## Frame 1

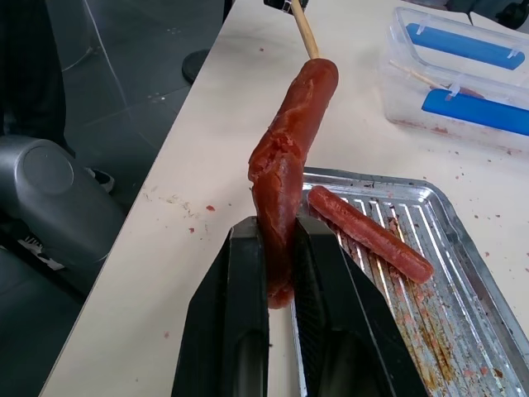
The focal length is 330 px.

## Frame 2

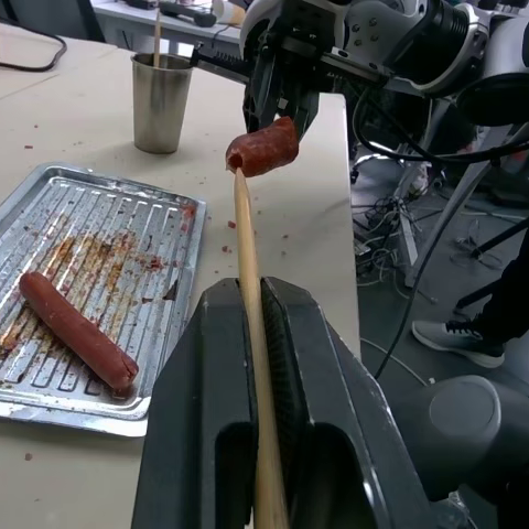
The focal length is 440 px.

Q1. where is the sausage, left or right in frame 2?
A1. left

